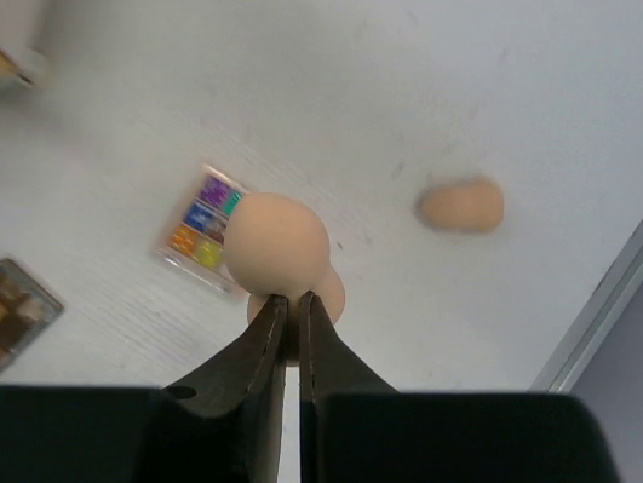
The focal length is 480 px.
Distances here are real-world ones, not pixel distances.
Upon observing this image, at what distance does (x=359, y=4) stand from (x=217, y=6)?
0.324 feet

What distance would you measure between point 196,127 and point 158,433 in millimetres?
313

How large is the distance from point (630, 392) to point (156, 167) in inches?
15.68

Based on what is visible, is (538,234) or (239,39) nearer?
(239,39)

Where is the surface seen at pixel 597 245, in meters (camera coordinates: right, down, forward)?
(0.220, 0.003, 0.378)

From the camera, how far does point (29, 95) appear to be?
1.002 feet

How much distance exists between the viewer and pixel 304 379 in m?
0.085

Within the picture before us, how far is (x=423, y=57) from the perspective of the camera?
1.139ft

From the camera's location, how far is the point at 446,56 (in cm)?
35.0

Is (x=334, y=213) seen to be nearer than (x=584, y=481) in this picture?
No

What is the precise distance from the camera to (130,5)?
313mm

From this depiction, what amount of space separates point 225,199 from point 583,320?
0.301 metres

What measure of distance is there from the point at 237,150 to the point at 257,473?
28.9 centimetres

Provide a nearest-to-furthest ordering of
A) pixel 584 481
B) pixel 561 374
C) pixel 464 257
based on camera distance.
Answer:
pixel 584 481, pixel 464 257, pixel 561 374

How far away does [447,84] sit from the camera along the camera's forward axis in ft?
1.152

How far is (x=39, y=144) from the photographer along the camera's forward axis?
30.8cm

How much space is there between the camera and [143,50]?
316 millimetres

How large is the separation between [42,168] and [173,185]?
8.5 centimetres

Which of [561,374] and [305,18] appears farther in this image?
[561,374]

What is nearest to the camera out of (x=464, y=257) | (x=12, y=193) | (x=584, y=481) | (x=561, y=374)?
(x=584, y=481)

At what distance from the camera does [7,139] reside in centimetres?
30.5

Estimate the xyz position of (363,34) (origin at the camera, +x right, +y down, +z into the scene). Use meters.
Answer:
(0.030, -0.147, 0.339)

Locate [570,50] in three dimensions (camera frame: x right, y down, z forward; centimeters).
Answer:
(19.1, -14.7, 36.6)
